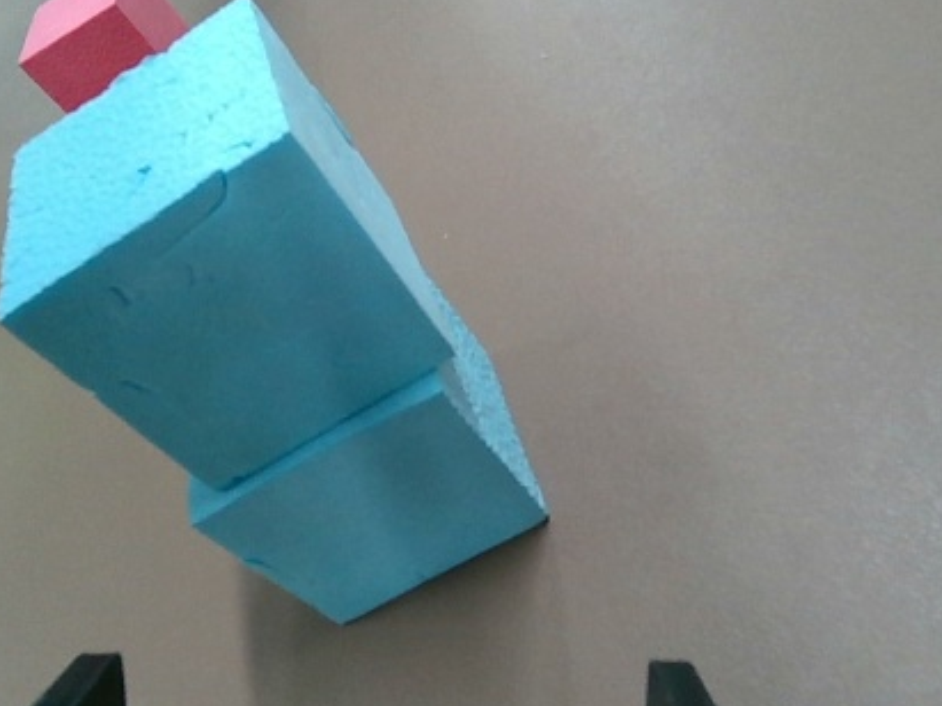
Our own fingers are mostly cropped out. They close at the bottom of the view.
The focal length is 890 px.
left or right of the jaws: the free block at (108,19)
Reply in plain English.

Easy: left.

Find the depth of the free block at (108,19). Reply in plain English.

Somewhere near 0.420m.

